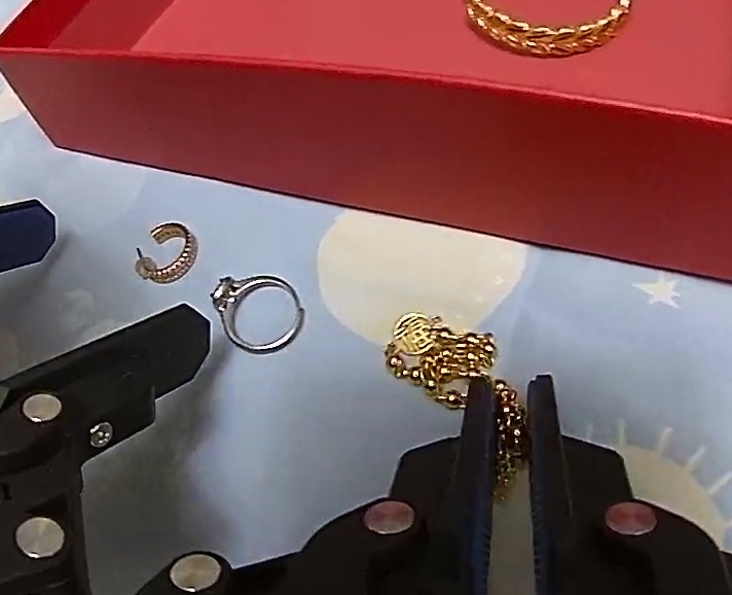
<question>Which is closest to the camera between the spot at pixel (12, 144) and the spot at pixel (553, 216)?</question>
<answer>spot at pixel (553, 216)</answer>
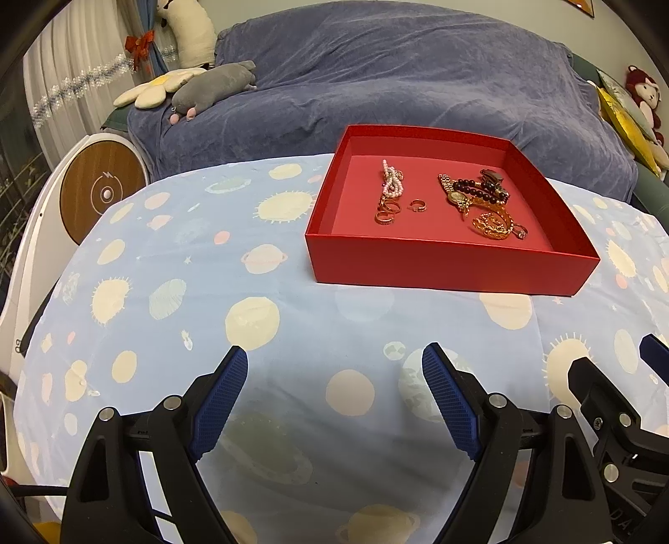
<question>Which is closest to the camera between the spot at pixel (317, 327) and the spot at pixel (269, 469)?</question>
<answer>spot at pixel (269, 469)</answer>
